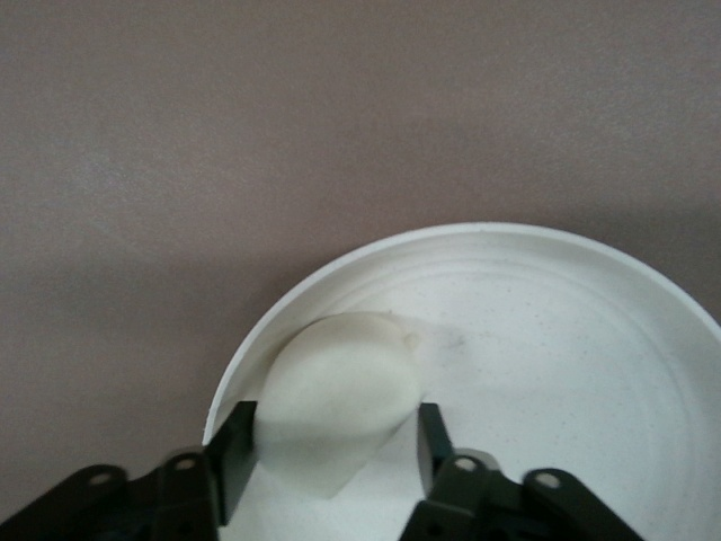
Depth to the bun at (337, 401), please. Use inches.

around 5.5 in

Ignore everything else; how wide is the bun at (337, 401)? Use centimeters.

around 4.6 cm

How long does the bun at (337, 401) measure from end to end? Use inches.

around 2.6 in

